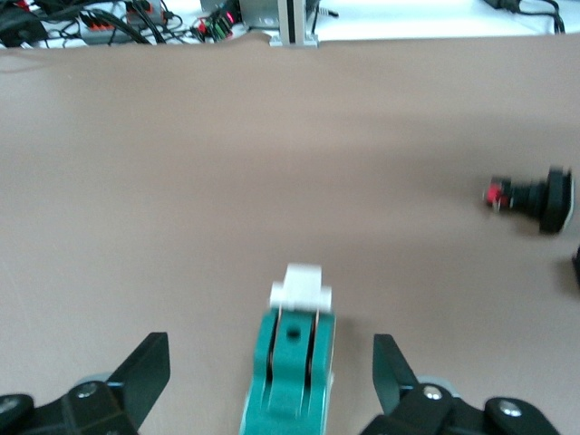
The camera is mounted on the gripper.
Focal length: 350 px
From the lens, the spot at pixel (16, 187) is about 38.1cm away.
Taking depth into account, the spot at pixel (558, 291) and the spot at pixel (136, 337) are 31.3cm apart.
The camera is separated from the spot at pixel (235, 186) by 35.9cm.
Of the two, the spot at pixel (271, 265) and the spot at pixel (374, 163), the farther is the spot at pixel (374, 163).
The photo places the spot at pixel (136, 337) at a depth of 25.5cm.
